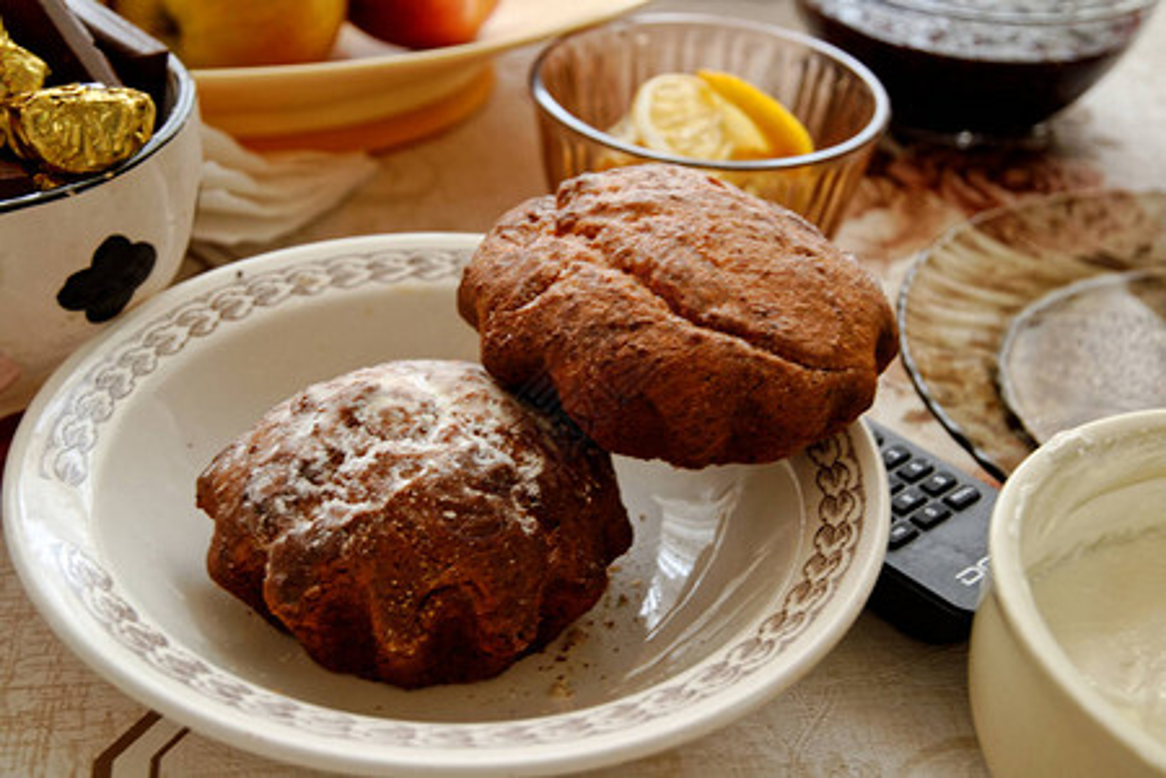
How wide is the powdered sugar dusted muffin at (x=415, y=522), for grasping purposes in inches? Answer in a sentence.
The powdered sugar dusted muffin at (x=415, y=522) is roughly 3.4 inches across.
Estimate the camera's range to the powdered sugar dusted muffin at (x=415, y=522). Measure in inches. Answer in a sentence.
The camera's distance to the powdered sugar dusted muffin at (x=415, y=522) comes out to 13.3 inches.
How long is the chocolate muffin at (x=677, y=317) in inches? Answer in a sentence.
The span of the chocolate muffin at (x=677, y=317) along its longest direction is 3.4 inches.
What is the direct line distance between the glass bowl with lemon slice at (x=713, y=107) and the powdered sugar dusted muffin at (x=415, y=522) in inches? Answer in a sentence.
Going straight from the glass bowl with lemon slice at (x=713, y=107) to the powdered sugar dusted muffin at (x=415, y=522) covers 7.4 inches.
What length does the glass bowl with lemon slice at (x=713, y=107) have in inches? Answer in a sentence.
The object referred to as the glass bowl with lemon slice at (x=713, y=107) is roughly 4.0 inches long.
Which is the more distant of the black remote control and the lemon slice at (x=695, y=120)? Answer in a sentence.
Of the pair the black remote control and the lemon slice at (x=695, y=120), the one farther out is the lemon slice.
